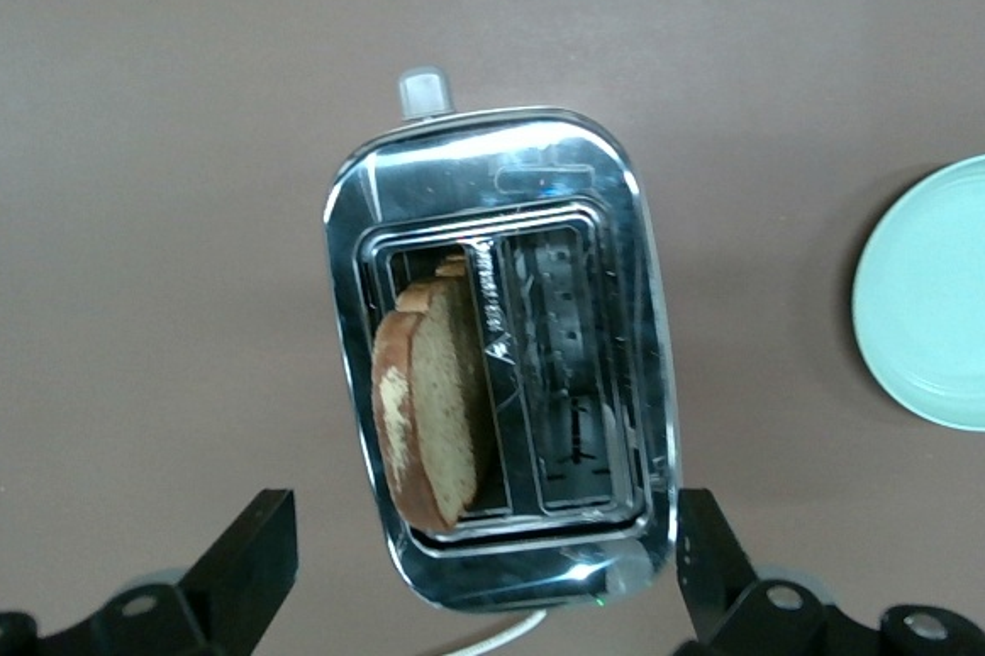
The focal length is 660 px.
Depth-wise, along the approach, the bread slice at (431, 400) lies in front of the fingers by 12 centimeters.
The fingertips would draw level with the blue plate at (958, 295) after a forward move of 31 centimeters.
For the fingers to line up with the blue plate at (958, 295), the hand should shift 32 centimeters right.
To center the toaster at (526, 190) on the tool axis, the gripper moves 1 centimeter right and 8 centimeters up.
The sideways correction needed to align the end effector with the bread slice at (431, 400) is 3 centimeters left.
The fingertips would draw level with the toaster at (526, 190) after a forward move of 14 centimeters.
